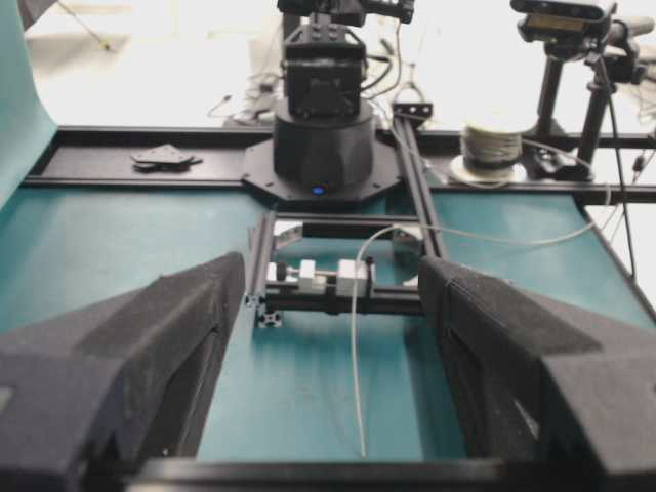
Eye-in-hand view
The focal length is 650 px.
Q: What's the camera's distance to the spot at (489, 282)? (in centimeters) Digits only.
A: 13.4
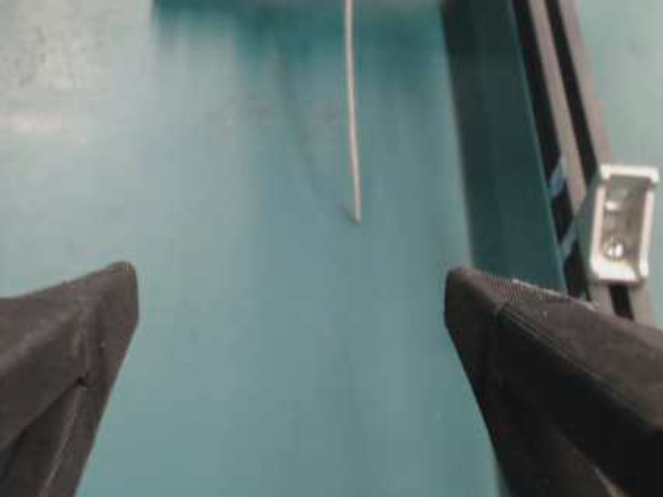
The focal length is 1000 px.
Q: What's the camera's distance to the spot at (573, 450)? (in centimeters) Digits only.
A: 13.6
